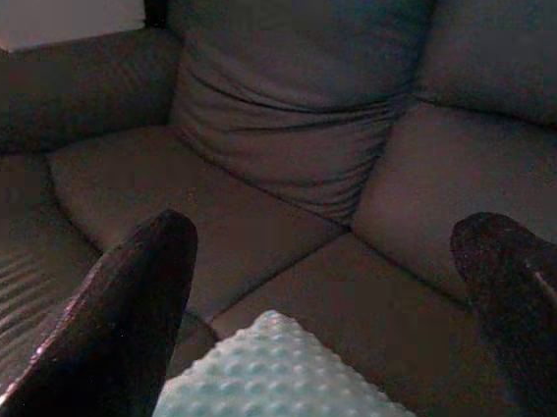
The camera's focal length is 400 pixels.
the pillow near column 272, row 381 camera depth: 36 cm
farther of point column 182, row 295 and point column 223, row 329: point column 223, row 329
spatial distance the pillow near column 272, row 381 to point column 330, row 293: 24 cm
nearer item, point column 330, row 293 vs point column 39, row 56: point column 330, row 293
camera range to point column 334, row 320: 54 cm
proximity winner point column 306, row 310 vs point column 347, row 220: point column 306, row 310
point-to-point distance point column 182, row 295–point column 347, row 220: 63 cm
